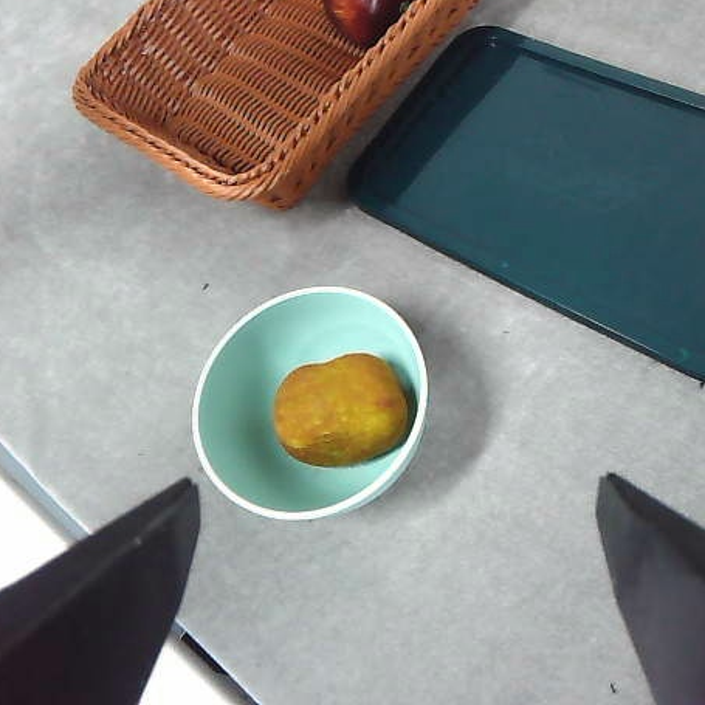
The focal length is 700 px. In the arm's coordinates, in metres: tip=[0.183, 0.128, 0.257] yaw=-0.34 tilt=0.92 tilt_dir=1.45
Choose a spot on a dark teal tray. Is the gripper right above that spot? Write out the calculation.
Dark teal tray: pixel (662, 213)
Where the gripper would land: (532, 644)
Error right in the picture: about 0.093 m
Error up in the picture: about 0.223 m
Picture right, in the arm's axes = (cos(yaw), sin(yaw)) = (cos(-0.34), sin(-0.34)) = (0.943, -0.333)
Picture up, in the arm's axes = (-sin(yaw), cos(yaw)) = (0.333, 0.943)
Move = error right * picture right + error up * picture up = 0.093 * (0.943, -0.333) + 0.223 * (0.333, 0.943) = (0.162, 0.179) m
Goal = tip + move = (0.183, 0.128) + (0.162, 0.179) = (0.345, 0.307) m
Distance to move = sqrt(0.162^2 + 0.179^2) = 0.241 m
Lined up (within 0.02 m)? 0.241 >= 0.02, so no
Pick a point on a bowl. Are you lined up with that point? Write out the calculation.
Bowl: pixel (318, 324)
Where the gripper would land: (532, 644)
Error right in the picture: about -0.100 m
Error up in the picture: about 0.160 m
Picture right, in the arm's axes = (cos(yaw), sin(yaw)) = (cos(-0.34), sin(-0.34)) = (0.943, -0.333)
Picture up, in the arm's axes = (-sin(yaw), cos(yaw)) = (0.333, 0.943)
Move = error right * picture right + error up * picture up = -0.100 * (0.943, -0.333) + 0.160 * (0.333, 0.943) = (-0.041, 0.184) m
Goal = tip + move = (0.183, 0.128) + (-0.041, 0.184) = (0.142, 0.312) m
Distance to move = sqrt((-0.041)^2 + 0.184^2) = 0.189 m
Lined up (within 0.02 m)? 0.189 >= 0.02, so no
